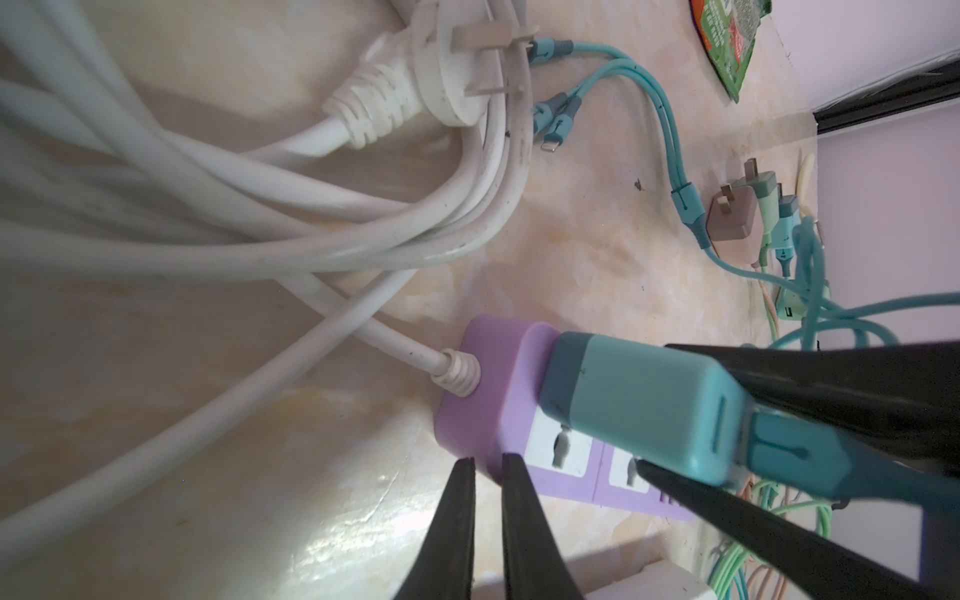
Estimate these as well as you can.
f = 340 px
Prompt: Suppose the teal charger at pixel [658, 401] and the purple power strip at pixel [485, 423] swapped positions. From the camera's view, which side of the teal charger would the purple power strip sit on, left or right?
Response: Right.

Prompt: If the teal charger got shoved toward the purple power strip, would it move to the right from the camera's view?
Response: No.

